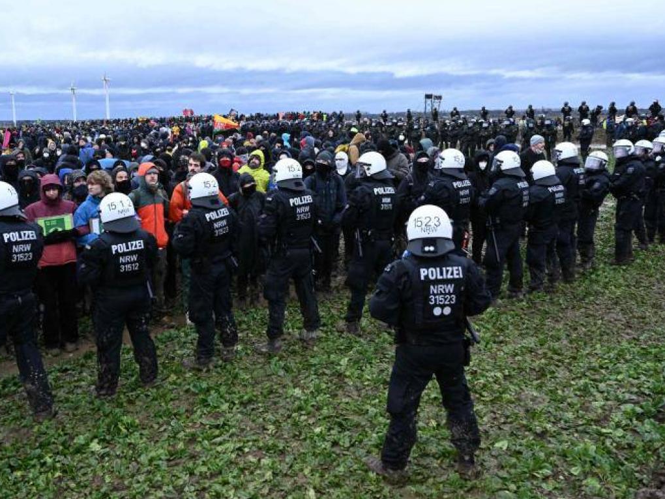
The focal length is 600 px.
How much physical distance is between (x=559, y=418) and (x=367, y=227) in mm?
3823

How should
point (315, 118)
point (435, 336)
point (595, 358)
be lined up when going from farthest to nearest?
1. point (315, 118)
2. point (595, 358)
3. point (435, 336)

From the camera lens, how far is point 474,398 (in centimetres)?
752

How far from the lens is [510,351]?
9.02m

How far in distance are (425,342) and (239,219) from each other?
5329 millimetres

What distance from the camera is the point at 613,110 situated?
121 ft

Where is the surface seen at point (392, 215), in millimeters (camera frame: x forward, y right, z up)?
(9278, 928, 527)

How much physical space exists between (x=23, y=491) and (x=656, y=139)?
1623cm

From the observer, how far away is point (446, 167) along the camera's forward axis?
34.2ft

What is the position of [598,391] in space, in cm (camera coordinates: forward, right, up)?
(781, 349, -186)

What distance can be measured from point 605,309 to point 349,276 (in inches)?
200

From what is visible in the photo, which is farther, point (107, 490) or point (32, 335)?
point (32, 335)

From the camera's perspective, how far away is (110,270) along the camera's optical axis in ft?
22.8

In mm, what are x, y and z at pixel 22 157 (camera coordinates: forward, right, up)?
(13018, -6711, 1991)

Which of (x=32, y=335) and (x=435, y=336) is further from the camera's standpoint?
(x=32, y=335)

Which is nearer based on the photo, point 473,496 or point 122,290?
point 473,496

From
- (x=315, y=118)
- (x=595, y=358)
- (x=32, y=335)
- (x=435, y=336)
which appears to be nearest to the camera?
(x=435, y=336)

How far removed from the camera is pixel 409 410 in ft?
18.3

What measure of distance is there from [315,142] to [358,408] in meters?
14.1

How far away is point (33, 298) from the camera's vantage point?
23.2ft

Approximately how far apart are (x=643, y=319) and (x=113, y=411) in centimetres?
873

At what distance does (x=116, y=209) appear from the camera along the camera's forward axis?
7.05 m

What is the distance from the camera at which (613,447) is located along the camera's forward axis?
6500 millimetres
